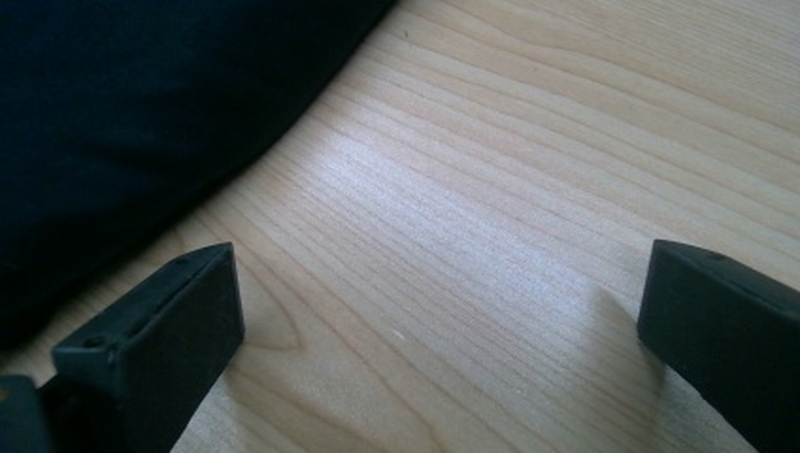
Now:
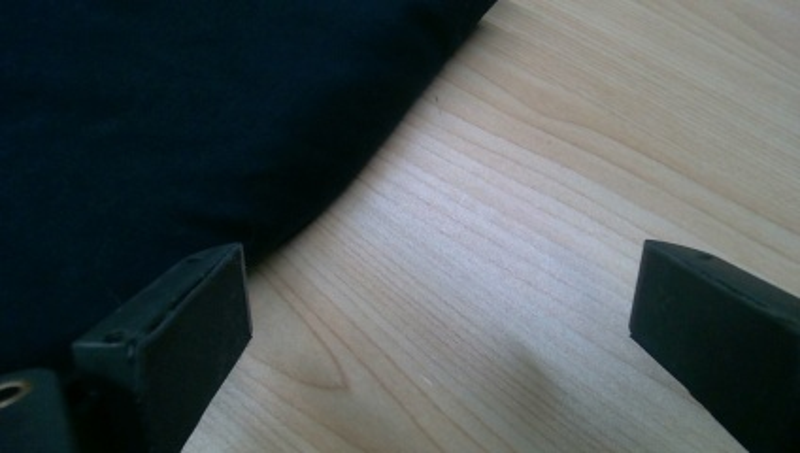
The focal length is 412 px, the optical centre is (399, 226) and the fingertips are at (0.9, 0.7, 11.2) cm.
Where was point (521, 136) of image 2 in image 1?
[504, 66]
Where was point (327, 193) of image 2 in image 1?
[266, 126]
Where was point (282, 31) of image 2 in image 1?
out of view
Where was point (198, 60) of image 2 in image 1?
out of view
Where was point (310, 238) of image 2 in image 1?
[256, 180]
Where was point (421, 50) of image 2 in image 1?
out of view
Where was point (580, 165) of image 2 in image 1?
[573, 91]
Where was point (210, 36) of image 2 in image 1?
out of view
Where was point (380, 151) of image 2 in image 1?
[336, 87]
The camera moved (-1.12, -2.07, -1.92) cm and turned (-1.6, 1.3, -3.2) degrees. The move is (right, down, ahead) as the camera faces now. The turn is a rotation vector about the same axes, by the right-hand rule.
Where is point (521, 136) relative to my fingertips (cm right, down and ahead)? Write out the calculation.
Match in image 1: (504, 66)
Lens distortion: small
Corrected for the turn = (504, 66) rotated by (1.6, -1.3, 3.2) degrees = (504, 60)
Parallax in y = 60 - 136 = -76 px
Pixels from centre = 60 - 226 = -166 px
Depth = (focal length * move down - pixels from centre * move ahead) / parallax = (412 * (-2.07) - (-166) * (-1.92)) / (-76) = (-852.84 - 318.72) / (-76) = -1171.56 / (-76) = 15.4 cm
Right of the camera = (x - centre x) * depth / focal length = (521 - 399) * 15.4 / 412 = 4.6 cm
Down from the camera = (y - centre y) * depth / focal length = (136 - 226) * 15.4 / 412 = -3.4 cm
From the fingertips = (right, down, depth) - fingertips = (4.6, -3.4, 15.4) - (0.9, 0.7, 11.2) = (3.7, -4.1, 4.2) cm
Would the fingertips close on that exact spot? no
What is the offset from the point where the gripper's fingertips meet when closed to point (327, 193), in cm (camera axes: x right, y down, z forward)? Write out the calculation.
Match in image 1: (266, 126)
Lens distortion: small
Corrected for the turn = (266, 126) rotated by (1.6, -1.3, 3.2) degrees = (261, 105)
Parallax in y = 105 - 193 = -88 px
Pixels from centre = 105 - 226 = -121 px
Depth = (focal length * move down - pixels from centre * move ahead) / parallax = (412 * (-2.07) - (-121) * (-1.92)) / (-88) = (-852.84 - 232.32) / (-88) = -1085.16 / (-88) = 12.3 cm
Right of the camera = (x - centre x) * depth / focal length = (327 - 399) * 12.3 / 412 = -2.1 cm
Down from the camera = (y - centre y) * depth / focal length = (193 - 226) * 12.3 / 412 = -1.0 cm
From the fingertips = (right, down, depth) - fingertips = (-2.1, -1.0, 12.3) - (0.9, 0.7, 11.2) = (-3.0, -1.7, 1.1) cm
Would the fingertips close on that exact spot? no
